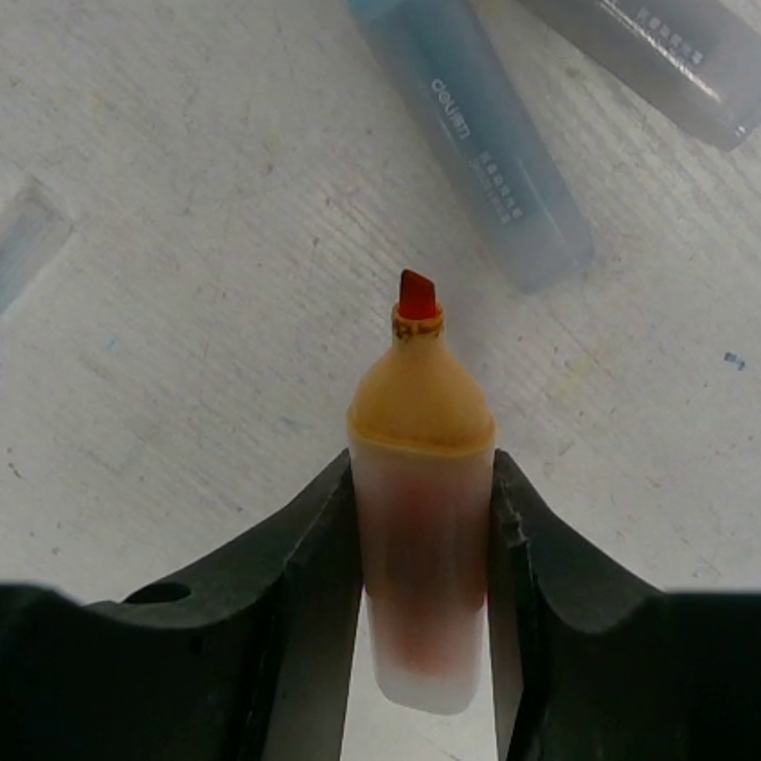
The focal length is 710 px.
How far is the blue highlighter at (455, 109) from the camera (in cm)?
16.2
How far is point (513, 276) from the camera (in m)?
0.177
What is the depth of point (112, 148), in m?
0.180
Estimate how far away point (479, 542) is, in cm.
13.2
